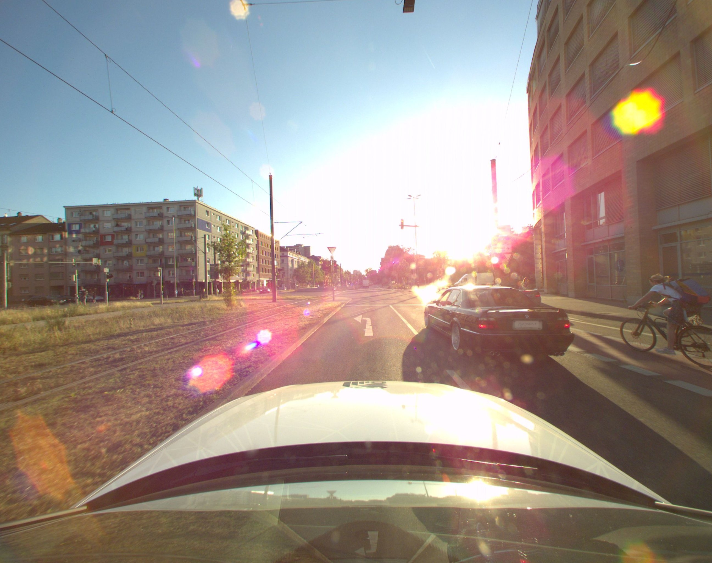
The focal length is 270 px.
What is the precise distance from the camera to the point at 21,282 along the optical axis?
60913mm

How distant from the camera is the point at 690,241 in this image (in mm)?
11234

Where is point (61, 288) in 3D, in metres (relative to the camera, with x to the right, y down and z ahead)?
(-69.61, 1.94, 61.94)

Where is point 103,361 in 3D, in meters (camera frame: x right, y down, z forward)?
(-5.76, 1.80, 5.97)

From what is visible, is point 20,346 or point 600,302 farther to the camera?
point 600,302

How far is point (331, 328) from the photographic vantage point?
28.9ft

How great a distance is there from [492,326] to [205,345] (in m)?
6.64

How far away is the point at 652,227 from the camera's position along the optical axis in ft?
41.2

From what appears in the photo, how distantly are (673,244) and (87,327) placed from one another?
25.5 meters

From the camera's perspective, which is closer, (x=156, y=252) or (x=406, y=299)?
(x=406, y=299)

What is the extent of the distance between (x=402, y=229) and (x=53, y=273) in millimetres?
81999

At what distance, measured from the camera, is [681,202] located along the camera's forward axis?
37.6 feet

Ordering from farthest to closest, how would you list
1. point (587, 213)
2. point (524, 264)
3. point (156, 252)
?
point (524, 264), point (156, 252), point (587, 213)

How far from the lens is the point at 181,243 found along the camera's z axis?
5888 cm

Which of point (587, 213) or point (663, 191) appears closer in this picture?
point (663, 191)

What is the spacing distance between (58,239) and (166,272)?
87.3 feet

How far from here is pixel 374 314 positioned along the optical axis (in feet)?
41.1

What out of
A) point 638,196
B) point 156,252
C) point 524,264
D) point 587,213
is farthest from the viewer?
point 524,264

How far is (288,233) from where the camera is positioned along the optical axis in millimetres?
23575

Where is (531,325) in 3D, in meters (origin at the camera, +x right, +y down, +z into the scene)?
(2.91, 0.76, 4.56)

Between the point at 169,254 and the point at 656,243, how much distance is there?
2877 inches

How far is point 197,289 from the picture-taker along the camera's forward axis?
193ft

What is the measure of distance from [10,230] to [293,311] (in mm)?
89924
